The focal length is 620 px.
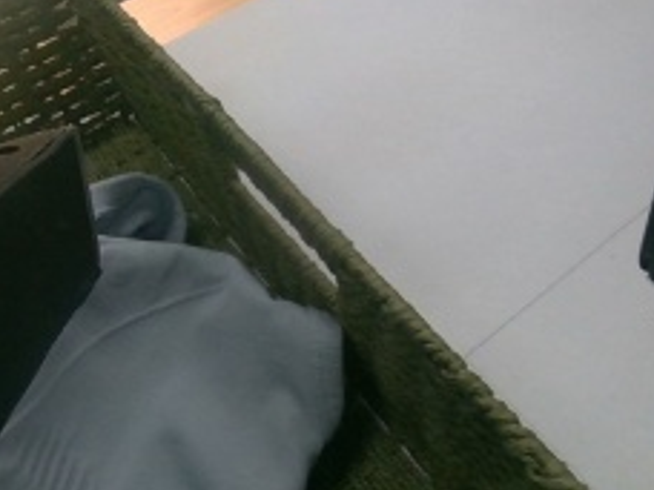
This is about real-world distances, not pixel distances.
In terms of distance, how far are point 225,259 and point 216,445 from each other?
7.3 cm

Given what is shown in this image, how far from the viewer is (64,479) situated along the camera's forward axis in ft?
0.767

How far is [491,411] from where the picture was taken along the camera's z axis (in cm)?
15.5

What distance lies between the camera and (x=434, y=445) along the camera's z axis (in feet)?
0.730

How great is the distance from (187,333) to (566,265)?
0.188 metres

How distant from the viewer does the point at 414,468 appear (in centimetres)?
26.2

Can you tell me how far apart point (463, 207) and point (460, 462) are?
0.162 meters

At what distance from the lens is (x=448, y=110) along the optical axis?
37.8 cm

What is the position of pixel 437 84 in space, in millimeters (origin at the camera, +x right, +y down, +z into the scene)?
(70, -102, 389)

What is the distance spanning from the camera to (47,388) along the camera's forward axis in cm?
22.5

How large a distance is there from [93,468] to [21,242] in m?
0.193

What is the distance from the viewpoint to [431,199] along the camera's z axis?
342mm

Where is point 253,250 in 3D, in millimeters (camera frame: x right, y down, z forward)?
(-35, 2, 296)

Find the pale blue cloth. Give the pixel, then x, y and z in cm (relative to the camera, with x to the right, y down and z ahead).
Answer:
[164,431], at (-6.2, 7.2, 24.3)

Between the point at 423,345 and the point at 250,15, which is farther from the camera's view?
the point at 250,15

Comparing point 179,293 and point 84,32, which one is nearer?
point 179,293

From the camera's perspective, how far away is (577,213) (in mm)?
329

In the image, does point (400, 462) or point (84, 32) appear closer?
point (400, 462)
